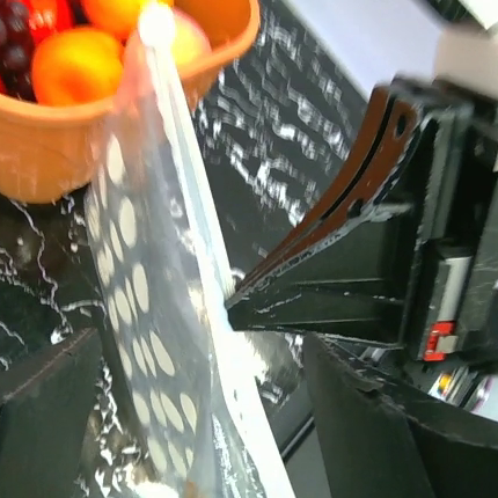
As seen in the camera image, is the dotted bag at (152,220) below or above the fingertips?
above
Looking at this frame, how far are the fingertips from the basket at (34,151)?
~24.8 centimeters
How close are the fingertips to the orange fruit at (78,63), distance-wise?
~28.3 centimeters
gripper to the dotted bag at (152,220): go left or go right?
left
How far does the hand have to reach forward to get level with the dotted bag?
~10.3 centimeters
